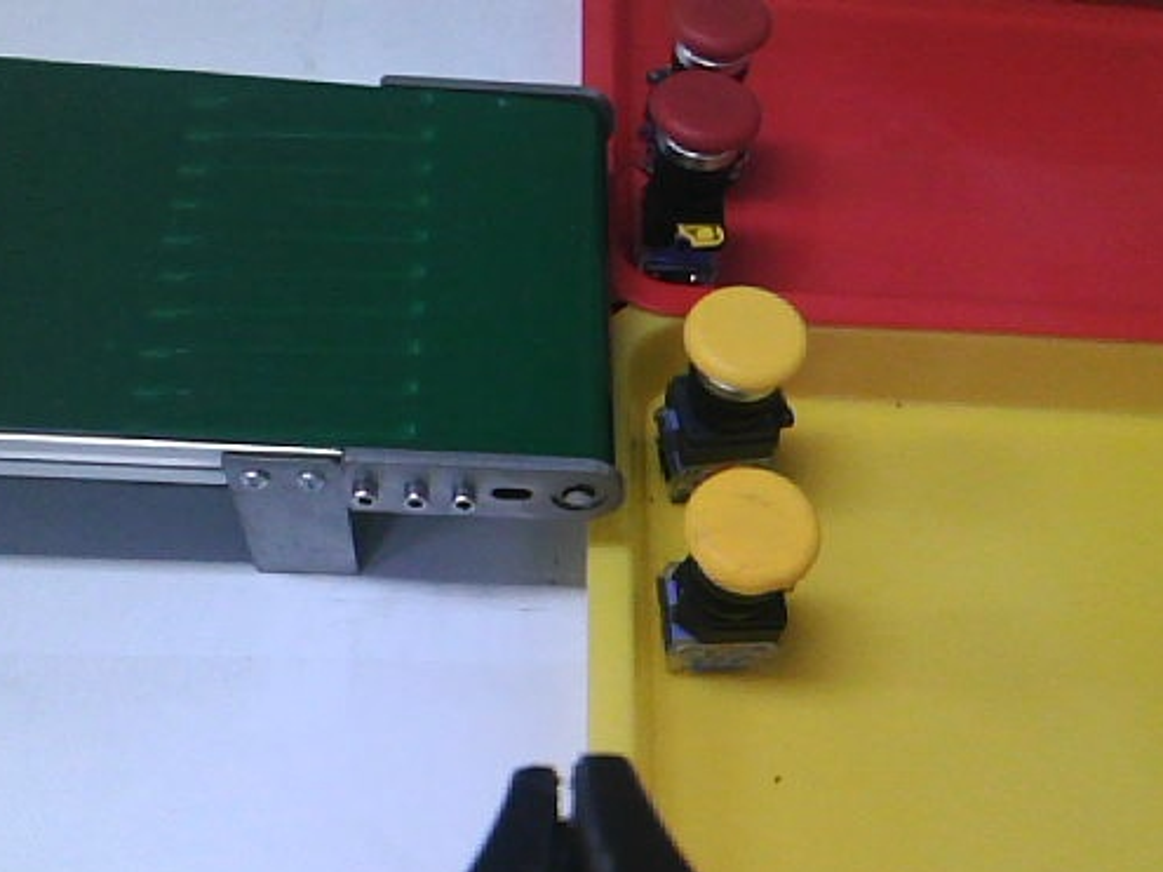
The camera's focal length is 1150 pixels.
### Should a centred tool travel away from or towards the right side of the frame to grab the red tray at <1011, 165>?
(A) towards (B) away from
A

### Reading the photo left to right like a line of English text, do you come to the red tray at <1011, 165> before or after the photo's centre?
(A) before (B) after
B

